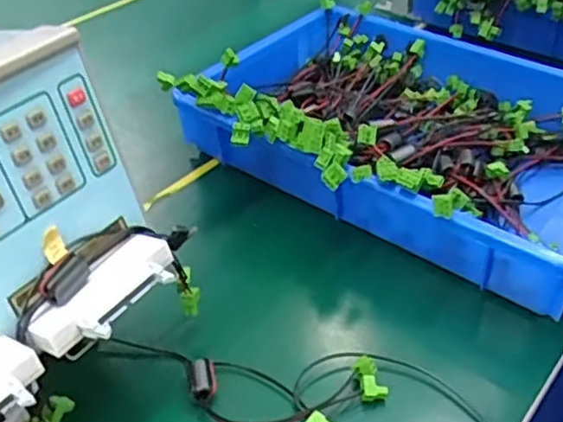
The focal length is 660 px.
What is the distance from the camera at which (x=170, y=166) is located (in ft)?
2.400

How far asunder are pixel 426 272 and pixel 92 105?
326 millimetres

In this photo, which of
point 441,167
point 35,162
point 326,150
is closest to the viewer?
point 35,162

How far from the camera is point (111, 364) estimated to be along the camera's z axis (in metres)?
0.508

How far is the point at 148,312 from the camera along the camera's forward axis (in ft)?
1.718

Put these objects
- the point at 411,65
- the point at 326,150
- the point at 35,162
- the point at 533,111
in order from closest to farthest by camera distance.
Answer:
the point at 35,162 → the point at 326,150 → the point at 533,111 → the point at 411,65

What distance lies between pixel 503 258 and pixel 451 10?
45.0 centimetres

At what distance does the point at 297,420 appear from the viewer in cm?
46.7

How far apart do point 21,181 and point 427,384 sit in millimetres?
321

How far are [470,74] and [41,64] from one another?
0.516 meters

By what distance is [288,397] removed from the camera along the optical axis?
48.7 centimetres

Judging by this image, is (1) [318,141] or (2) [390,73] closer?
(1) [318,141]

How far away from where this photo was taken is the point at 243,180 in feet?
2.269

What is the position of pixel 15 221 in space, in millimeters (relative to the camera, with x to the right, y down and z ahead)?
(-154, 6, 386)

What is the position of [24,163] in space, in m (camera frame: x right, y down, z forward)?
(-0.149, -0.028, 0.384)

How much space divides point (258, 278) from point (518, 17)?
0.495 metres

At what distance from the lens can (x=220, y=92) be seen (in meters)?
0.631

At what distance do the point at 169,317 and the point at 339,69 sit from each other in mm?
396

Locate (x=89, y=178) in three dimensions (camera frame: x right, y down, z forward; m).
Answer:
(-0.122, -0.021, 0.420)

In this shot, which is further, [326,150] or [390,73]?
[390,73]

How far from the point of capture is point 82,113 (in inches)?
16.06

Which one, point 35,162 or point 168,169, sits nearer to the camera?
point 35,162

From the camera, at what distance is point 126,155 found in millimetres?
761
